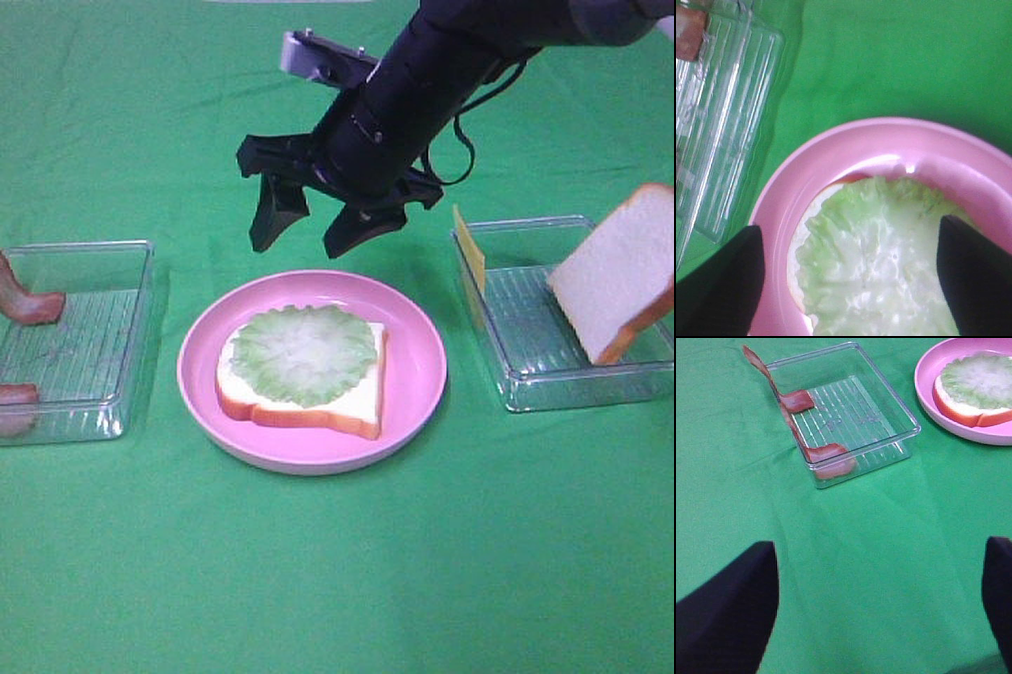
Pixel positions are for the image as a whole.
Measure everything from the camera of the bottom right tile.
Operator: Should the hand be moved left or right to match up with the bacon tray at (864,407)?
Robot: left
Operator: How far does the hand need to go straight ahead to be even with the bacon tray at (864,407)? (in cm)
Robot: 41.9 cm
